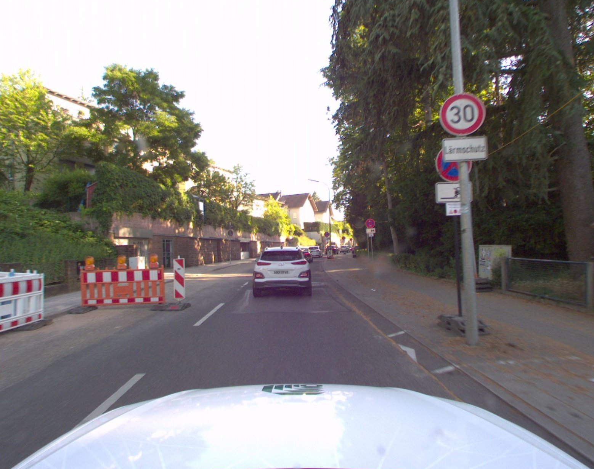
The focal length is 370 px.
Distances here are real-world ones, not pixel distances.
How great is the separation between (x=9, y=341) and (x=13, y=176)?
25.2 meters

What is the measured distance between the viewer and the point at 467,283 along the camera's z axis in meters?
10.5

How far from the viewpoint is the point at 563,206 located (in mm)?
10293

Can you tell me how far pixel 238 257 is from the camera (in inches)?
1695

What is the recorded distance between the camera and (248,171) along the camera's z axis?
4883 centimetres

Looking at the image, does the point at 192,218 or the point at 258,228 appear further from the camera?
the point at 258,228

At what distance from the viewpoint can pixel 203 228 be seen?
33.6m

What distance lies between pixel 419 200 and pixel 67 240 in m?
15.3

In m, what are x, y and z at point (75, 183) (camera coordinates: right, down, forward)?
(-13.10, -2.94, 21.52)

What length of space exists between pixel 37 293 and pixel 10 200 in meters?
15.5

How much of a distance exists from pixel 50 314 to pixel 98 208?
13005mm

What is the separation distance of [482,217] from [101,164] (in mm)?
18719

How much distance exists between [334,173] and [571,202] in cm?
4432

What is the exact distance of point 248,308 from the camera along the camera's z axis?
29.7 feet

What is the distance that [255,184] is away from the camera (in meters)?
51.4

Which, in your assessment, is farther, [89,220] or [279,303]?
[89,220]

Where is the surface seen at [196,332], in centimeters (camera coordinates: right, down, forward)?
(-182, 174, 655)

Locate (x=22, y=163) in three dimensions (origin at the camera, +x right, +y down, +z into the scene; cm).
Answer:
(-2234, -566, 2958)

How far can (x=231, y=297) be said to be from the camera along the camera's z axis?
1139cm

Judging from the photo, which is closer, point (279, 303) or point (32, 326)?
point (32, 326)

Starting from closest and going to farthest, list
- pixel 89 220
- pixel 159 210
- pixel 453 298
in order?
1. pixel 453 298
2. pixel 89 220
3. pixel 159 210

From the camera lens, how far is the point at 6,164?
32103 mm

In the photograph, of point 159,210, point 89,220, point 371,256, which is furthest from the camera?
point 371,256
